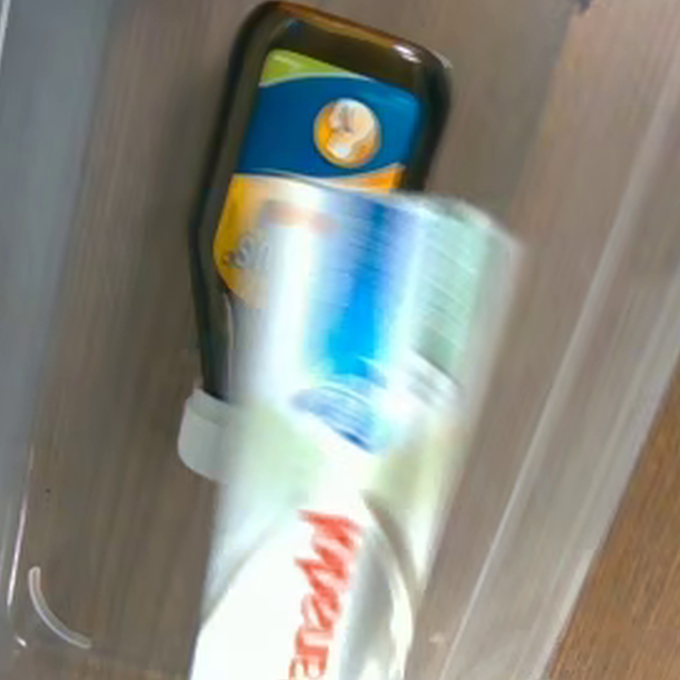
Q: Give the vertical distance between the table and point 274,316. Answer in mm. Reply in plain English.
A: It's 56mm up.
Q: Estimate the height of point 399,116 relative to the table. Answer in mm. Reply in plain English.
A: It's 45mm up.
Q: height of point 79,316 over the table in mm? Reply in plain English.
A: Its height is 0mm.
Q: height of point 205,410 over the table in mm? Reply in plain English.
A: It's 34mm up.
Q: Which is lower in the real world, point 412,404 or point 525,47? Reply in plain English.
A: Point 525,47 is lower.
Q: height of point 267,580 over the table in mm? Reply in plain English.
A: It's 55mm up.
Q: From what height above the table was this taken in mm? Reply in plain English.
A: It's 231mm up.
